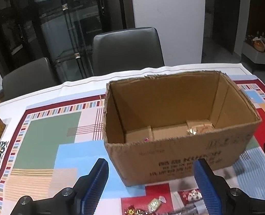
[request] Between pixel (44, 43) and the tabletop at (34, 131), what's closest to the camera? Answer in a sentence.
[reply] The closer one is the tabletop at (34, 131).
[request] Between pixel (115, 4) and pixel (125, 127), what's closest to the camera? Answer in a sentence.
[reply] The closer one is pixel (125, 127).
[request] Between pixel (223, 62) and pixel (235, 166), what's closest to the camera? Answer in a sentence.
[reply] The closer one is pixel (235, 166).
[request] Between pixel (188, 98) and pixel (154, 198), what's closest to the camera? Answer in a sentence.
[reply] The closer one is pixel (154, 198).
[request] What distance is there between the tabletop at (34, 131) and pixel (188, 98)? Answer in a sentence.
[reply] I get 47.8 centimeters.
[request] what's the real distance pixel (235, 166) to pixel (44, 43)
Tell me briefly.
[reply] roughly 169.2 centimeters
